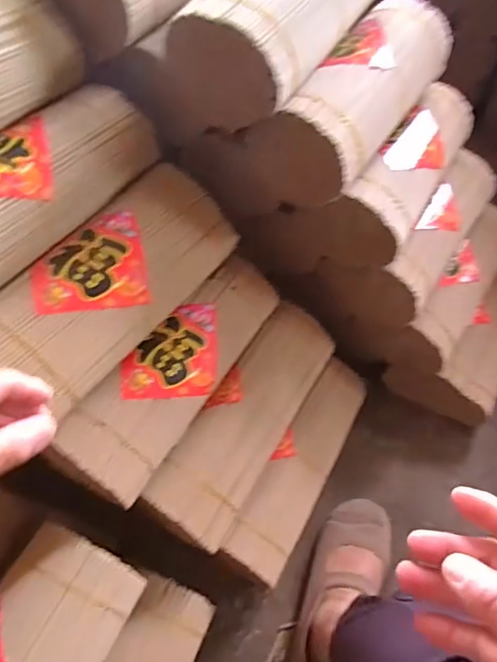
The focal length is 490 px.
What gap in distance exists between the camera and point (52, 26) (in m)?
0.503

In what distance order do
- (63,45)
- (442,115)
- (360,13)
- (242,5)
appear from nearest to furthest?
(242,5)
(63,45)
(360,13)
(442,115)

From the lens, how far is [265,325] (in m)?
0.669

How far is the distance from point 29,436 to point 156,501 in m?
0.280

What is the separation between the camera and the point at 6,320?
1.570 ft

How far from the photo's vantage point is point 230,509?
1.950 feet

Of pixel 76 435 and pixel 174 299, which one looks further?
pixel 174 299

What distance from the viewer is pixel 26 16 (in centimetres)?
48.8

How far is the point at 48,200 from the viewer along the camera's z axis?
498 mm

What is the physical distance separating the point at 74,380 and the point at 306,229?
14.84 inches

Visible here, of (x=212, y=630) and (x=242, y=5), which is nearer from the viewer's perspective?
(x=242, y=5)

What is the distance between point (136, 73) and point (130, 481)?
46.5cm

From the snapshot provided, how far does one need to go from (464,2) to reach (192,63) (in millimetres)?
921

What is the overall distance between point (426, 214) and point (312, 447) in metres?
0.384

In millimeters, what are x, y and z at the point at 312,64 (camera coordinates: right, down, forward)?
(74, -307, 543)

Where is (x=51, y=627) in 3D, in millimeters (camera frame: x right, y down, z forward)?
(-185, 277, 490)

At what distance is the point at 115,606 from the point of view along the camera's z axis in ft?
1.710

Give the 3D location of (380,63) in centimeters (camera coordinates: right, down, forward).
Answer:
(16.3, -32.9, 57.7)

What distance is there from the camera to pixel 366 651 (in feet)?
1.467

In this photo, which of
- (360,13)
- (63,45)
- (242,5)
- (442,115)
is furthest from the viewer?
(442,115)

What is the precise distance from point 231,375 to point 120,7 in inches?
17.18

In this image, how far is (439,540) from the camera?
28.5 cm

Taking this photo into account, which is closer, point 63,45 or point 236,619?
point 63,45
